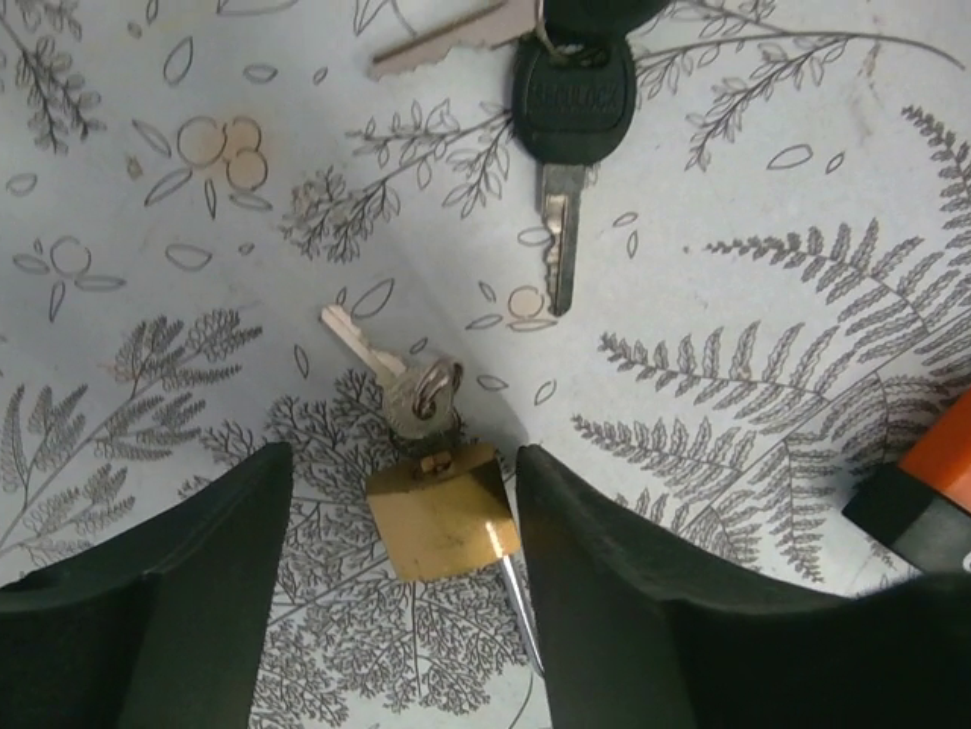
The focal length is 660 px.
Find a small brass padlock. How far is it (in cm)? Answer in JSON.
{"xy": [436, 497], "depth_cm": 13.9}
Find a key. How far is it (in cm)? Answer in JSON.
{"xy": [574, 91], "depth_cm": 11.7}
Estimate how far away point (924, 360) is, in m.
0.14
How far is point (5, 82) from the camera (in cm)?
12.0
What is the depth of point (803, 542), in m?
0.16
